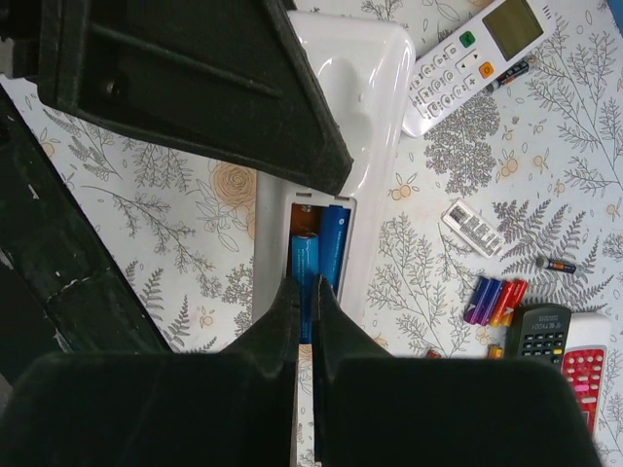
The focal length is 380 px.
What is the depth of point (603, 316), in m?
0.346
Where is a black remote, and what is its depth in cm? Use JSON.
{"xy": [538, 336], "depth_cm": 32.5}
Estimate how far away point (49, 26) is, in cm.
8.6
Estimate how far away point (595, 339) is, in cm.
34.4
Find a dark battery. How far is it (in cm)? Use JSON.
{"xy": [557, 264], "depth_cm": 33.3}
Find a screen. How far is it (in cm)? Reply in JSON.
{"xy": [513, 28], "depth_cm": 27.8}
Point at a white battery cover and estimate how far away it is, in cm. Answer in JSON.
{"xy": [474, 229], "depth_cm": 32.1}
